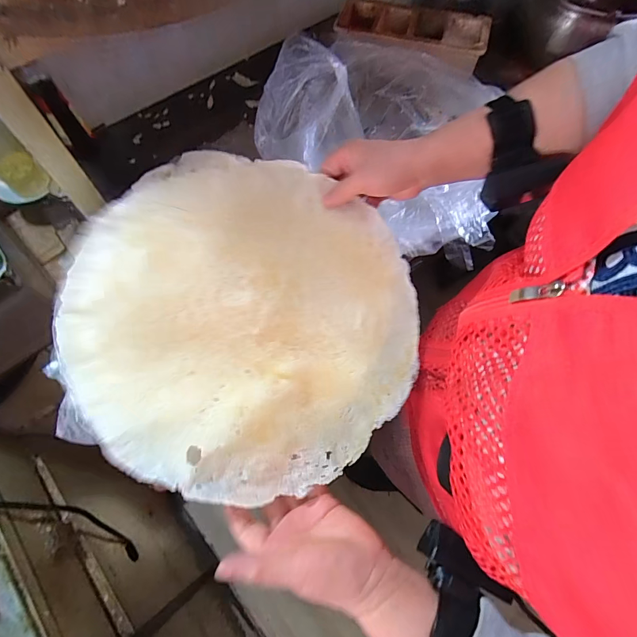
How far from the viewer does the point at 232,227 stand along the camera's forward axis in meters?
0.40

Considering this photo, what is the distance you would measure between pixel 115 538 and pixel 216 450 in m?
0.58

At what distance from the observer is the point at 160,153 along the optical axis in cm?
70.4

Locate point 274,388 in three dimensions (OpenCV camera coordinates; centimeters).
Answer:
(-4.4, 6.9, 35.8)

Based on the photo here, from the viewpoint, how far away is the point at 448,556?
0.920ft

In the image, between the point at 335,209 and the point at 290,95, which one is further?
the point at 290,95

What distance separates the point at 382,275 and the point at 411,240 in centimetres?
21.5

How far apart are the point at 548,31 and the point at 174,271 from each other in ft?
2.72

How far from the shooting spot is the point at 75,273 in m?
0.36

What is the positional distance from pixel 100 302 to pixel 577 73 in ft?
1.60

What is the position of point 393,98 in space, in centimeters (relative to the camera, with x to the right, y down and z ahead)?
(14.1, -41.8, 68.5)

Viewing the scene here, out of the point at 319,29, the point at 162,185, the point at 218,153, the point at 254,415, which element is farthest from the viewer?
the point at 319,29

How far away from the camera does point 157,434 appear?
12.68 inches

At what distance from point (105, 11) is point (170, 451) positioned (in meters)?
0.36

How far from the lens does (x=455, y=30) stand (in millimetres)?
749

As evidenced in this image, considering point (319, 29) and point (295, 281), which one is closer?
point (295, 281)

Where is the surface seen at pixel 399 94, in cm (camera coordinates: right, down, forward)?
(15.4, -42.9, 69.1)

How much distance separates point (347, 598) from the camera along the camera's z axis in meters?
0.26

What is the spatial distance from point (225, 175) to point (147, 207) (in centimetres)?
9.5

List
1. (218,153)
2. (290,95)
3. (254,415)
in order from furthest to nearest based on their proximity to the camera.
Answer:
(290,95) → (218,153) → (254,415)

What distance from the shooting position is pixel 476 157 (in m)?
0.34

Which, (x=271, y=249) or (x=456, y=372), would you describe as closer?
(x=456, y=372)

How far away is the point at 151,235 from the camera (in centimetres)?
37.2
